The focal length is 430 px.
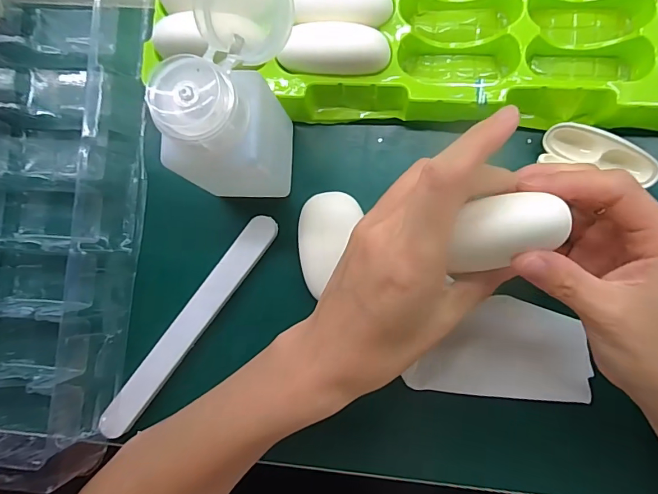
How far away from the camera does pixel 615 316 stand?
0.591 ft

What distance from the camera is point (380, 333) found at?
180 millimetres

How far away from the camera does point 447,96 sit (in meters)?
0.249

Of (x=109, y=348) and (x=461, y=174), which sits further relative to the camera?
(x=109, y=348)

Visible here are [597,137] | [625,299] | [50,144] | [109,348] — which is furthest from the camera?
[50,144]

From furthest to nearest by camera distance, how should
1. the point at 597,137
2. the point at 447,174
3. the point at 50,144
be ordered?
the point at 50,144
the point at 597,137
the point at 447,174

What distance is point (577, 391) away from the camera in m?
0.251

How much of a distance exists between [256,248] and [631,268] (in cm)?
20.6

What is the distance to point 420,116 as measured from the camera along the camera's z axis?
268 mm

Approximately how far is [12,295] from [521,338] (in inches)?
13.21

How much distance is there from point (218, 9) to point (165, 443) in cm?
22.7

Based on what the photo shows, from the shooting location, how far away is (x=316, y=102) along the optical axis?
0.273 metres

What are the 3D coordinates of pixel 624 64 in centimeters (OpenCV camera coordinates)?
(18.6, -11.5, 25.9)

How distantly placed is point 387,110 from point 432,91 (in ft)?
0.106

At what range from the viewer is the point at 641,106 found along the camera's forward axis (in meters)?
0.236

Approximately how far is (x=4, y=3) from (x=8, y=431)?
0.286 metres

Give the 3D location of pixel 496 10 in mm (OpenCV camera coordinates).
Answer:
(110, -155, 273)

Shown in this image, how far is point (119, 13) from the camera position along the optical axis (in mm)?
307

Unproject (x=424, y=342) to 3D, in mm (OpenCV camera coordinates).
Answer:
(43, 43, 193)

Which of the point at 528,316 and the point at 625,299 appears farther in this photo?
the point at 528,316

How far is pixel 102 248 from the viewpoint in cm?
27.2

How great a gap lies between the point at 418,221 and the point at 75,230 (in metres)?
0.219
